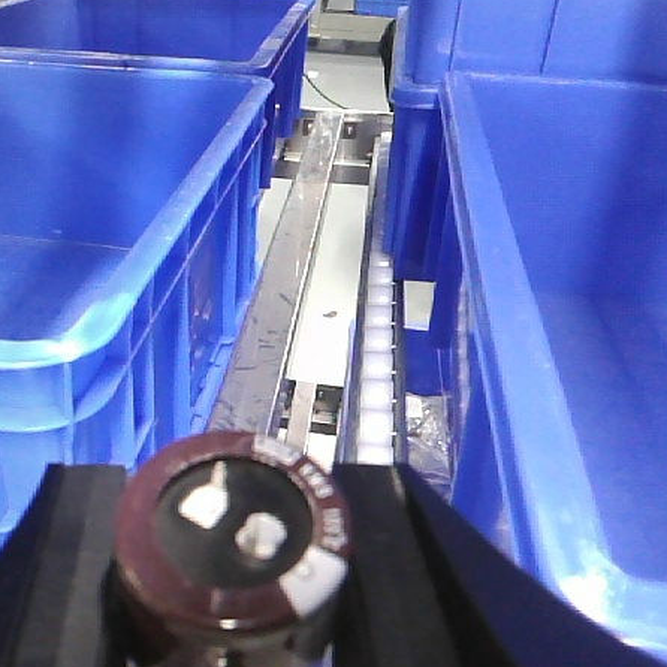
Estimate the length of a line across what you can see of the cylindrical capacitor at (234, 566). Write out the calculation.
Physical size: about 2.5 cm
Opposite edges: (118, 566), (346, 566)
Size in pixels = 346 - 118 = 228 px
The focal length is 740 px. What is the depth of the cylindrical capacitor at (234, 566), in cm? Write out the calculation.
Distance from the camera = focal length * physical size / size in pixels = 740 * 2.5 / 228 = 8.1 cm
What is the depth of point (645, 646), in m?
0.151
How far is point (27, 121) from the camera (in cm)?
61.8
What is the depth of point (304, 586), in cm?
8.0
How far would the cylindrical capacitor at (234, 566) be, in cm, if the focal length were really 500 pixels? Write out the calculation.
Distance from the camera = focal length * physical size / size in pixels = 500 * 2.5 / 228 = 5.5 cm
